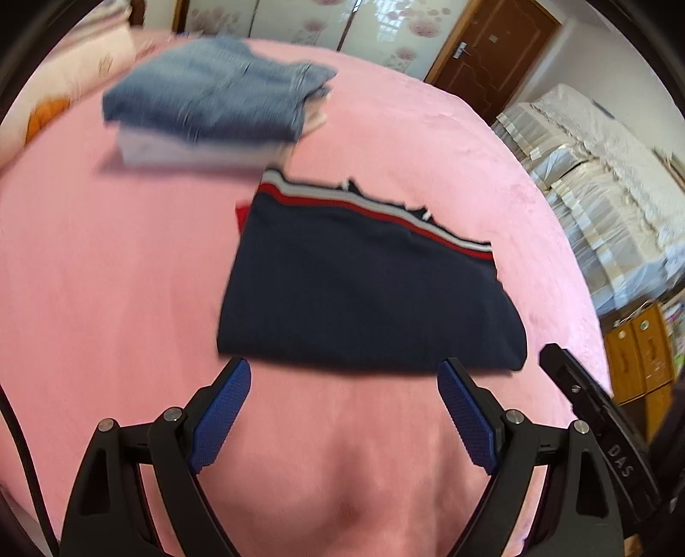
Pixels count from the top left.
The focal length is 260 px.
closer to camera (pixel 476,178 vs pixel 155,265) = Pixel 155,265
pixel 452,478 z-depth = 0.17 metres
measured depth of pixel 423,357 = 0.22 metres
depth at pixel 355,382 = 0.19 metres
